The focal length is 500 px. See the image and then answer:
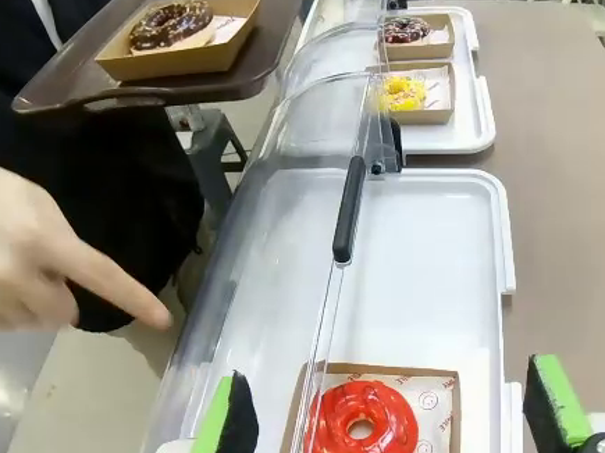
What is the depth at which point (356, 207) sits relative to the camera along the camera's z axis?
1.108ft

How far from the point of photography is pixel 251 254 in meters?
0.579

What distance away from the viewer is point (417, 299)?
1.647 feet

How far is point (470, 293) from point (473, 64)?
428 millimetres

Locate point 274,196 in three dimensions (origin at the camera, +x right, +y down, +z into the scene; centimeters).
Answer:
(-3.6, -3.8, 63.7)

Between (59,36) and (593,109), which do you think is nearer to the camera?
(59,36)

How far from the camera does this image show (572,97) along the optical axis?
690 mm

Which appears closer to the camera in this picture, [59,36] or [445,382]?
[445,382]

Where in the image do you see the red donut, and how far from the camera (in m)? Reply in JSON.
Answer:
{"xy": [360, 431], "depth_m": 0.413}

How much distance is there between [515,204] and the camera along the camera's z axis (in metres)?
0.567

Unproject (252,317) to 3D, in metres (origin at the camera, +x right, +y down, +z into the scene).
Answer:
(-0.054, 0.096, 0.528)

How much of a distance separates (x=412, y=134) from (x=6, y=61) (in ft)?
1.686

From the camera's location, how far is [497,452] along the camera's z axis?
14.52 inches

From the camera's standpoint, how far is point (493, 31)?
86.4 centimetres

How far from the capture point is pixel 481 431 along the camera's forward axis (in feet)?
1.290

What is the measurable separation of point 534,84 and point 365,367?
1.821 feet

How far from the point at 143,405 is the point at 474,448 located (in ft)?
4.281

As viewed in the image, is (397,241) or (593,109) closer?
(397,241)
